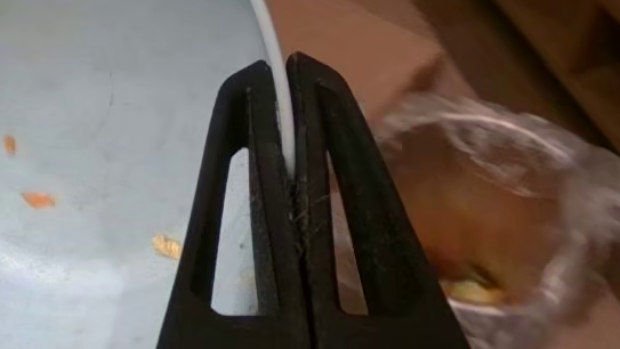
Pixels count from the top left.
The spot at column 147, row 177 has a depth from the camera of 0.178 m.
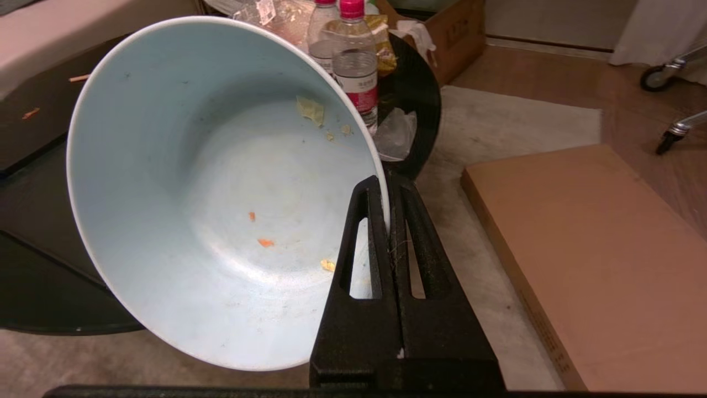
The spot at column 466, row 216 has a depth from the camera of 1.000 m.
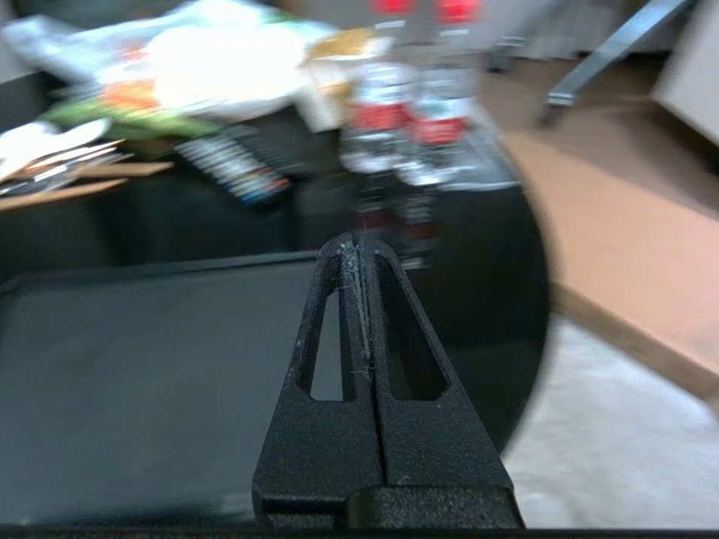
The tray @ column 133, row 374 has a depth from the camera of 0.394 m.
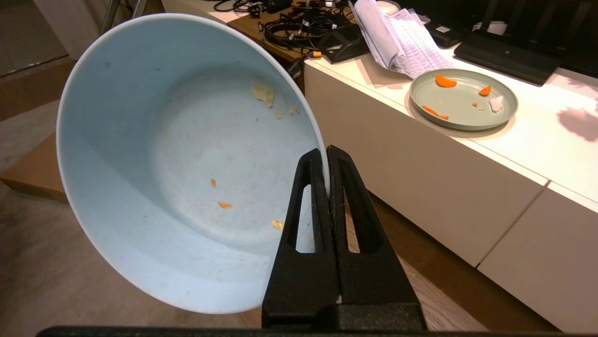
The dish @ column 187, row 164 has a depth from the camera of 0.182 m.
